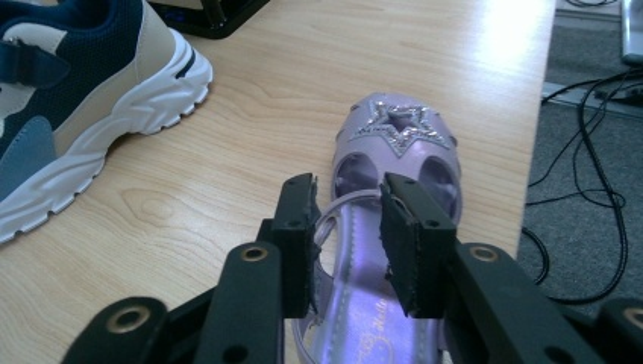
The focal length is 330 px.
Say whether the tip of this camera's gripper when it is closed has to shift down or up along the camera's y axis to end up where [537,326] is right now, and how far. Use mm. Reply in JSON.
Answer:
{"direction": "down", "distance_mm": 16}

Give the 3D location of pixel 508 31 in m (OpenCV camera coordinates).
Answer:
(0.168, -0.134, 0.292)

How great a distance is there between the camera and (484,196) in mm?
194

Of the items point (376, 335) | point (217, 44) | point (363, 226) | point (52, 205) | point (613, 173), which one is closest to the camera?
point (376, 335)

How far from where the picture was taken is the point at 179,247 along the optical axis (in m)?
0.191

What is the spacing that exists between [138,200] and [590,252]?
3.180 feet

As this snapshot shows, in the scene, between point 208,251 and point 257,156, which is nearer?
point 208,251

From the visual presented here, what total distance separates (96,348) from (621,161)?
1.241 m

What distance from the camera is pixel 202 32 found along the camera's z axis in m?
0.330

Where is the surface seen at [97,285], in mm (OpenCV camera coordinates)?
(-124, 58, 182)

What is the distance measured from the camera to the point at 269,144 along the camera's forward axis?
234 mm

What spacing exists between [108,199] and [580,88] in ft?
4.550

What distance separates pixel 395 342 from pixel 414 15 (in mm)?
301

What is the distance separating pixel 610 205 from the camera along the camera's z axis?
2.780 feet

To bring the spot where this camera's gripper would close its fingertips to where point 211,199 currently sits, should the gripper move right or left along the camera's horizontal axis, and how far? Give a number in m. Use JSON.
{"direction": "left", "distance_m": 0.078}

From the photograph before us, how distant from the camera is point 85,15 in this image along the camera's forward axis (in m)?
0.221

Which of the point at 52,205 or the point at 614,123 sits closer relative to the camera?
the point at 52,205

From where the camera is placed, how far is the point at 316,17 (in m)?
0.338

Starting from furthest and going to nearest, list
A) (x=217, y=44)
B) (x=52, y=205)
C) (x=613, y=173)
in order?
(x=613, y=173)
(x=217, y=44)
(x=52, y=205)

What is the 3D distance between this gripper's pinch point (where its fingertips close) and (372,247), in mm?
58

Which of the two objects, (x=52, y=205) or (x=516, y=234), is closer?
(x=516, y=234)

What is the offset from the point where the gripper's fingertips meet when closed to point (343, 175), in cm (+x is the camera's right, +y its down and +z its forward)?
(0.3, -1.0, 5.4)

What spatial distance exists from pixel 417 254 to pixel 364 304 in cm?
8.3

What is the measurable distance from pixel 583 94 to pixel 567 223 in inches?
20.79

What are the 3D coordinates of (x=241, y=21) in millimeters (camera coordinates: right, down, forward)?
(-82, -166, 341)

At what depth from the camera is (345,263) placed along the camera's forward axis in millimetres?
160

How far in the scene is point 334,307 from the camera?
14.8 centimetres
